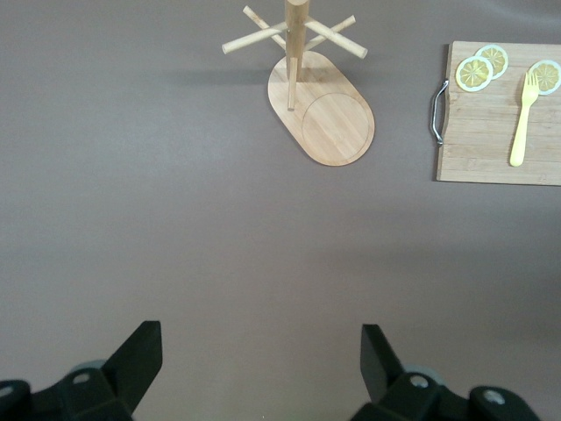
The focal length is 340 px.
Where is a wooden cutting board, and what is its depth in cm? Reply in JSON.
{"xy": [479, 118], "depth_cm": 59.2}
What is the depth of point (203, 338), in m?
0.668
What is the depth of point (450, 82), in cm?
58.5
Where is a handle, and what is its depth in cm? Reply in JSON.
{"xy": [519, 146], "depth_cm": 59.2}
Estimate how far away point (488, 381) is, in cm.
67.2
